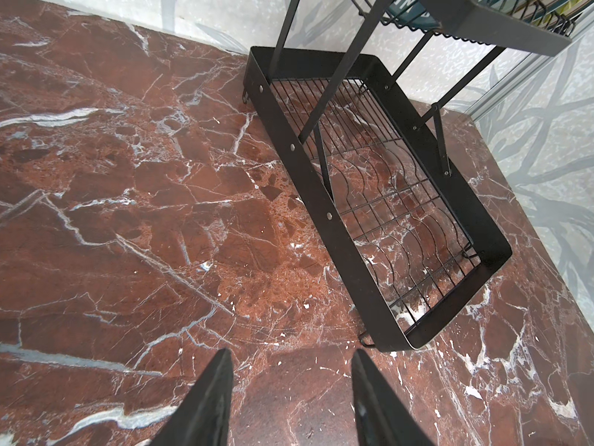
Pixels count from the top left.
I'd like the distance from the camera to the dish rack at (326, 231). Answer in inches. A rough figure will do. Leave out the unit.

12

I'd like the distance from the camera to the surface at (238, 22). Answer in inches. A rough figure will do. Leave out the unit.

17

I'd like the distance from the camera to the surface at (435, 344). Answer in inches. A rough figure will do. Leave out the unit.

14

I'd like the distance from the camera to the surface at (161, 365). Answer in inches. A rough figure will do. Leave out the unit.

9

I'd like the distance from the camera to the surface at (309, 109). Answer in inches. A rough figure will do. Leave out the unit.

18

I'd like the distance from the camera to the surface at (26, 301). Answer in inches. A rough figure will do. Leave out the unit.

8

